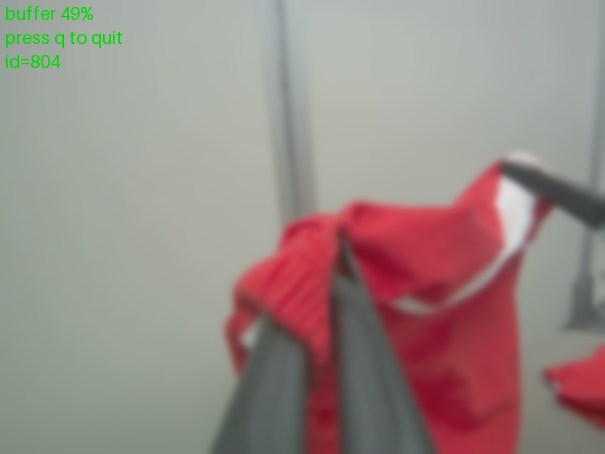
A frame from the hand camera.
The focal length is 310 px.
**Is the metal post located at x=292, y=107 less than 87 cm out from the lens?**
Yes.

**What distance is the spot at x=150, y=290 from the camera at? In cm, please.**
43.0 cm.

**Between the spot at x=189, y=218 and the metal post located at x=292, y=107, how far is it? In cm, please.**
22.2 cm.

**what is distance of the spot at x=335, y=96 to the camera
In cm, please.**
48.6 cm.

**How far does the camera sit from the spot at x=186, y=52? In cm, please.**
39.7 cm.

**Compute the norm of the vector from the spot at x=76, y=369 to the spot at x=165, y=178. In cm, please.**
27.0 cm.

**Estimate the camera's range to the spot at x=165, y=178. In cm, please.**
41.3 cm.

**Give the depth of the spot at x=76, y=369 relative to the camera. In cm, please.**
41.1 cm.

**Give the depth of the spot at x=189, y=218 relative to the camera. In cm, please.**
43.3 cm.

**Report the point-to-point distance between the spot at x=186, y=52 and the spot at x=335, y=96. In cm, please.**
22.1 cm.

